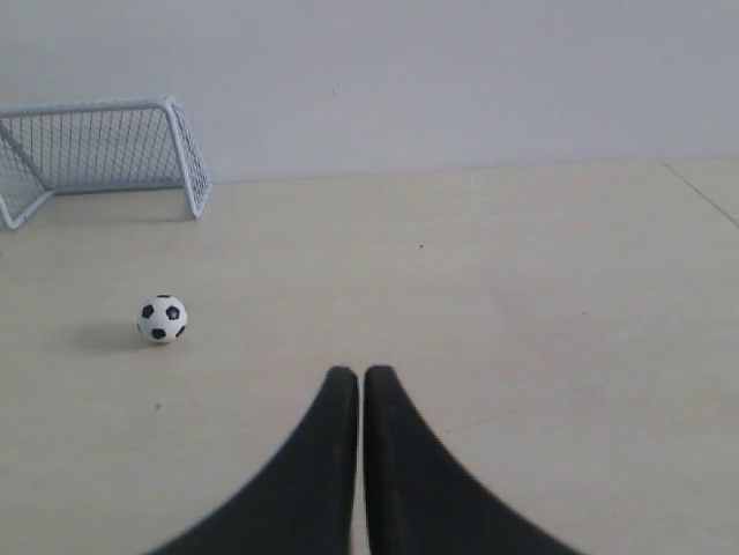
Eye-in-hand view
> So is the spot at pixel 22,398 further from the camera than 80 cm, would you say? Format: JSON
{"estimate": false}
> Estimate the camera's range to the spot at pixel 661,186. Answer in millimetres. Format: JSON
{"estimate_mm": 627}
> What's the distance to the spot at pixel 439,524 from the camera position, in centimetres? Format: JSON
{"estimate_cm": 6.5}
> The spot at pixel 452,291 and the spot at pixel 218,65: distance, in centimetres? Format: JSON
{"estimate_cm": 35.8}
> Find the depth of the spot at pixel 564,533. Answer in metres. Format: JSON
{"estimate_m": 0.296}
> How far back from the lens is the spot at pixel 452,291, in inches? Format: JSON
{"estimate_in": 18.9}
